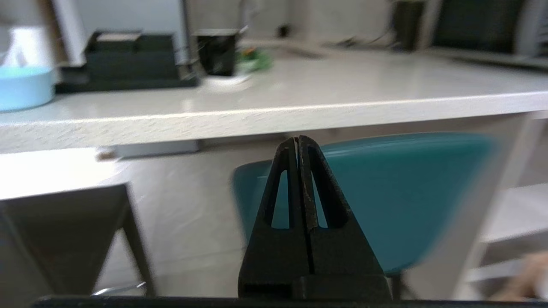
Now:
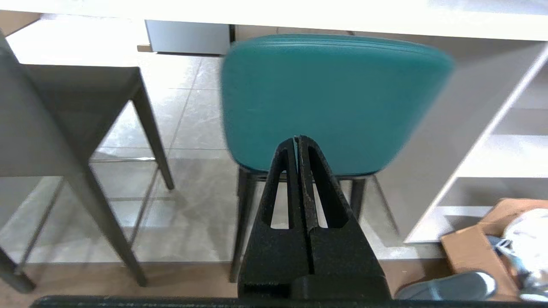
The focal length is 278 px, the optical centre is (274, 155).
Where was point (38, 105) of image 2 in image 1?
[29, 265]
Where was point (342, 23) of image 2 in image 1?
[371, 118]
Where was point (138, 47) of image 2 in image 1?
[100, 155]
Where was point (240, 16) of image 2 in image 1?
[273, 124]
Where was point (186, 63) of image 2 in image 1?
[153, 166]
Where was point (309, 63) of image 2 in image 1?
[379, 165]
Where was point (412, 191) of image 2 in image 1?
[434, 265]
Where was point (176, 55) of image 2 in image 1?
[142, 159]
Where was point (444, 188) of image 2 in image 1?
[473, 257]
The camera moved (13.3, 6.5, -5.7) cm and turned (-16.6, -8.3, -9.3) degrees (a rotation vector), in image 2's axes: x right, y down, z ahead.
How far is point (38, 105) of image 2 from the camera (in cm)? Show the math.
Same point in image 1: (29, 265)
Lens distortion: small
Without the rotation = (29, 265) rotated by (16.6, 8.3, 9.3) degrees = (96, 142)
Shift in x = 96 − 38 = 58 px
Pixels from centre = 96 − 274 = -178 px
Depth = (focal length × move right − pixels from centre × move ahead) ÷ shift = (278 × 13.3 − (-178) × (-5.7)) ÷ 58 = (3697.4 − 1014.6) ÷ 58 = 2682.8 ÷ 58 = 46.3 cm
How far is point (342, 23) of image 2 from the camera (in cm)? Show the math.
Same point in image 1: (371, 118)
Lens distortion: small
Without the rotation = (371, 118) rotated by (16.6, 8.3, 9.3) degrees = (442, 48)
Shift in x = 442 − 342 = 100 px
Pixels from centre = 442 − 274 = 168 px
Depth = (focal length × move right − pixels from centre × move ahead) ÷ shift = (278 × 13.3 − 168 × (-5.7)) ÷ 100 = (3697.4 − (-957.6)) ÷ 100 = 4655 ÷ 100 = 46.5 cm
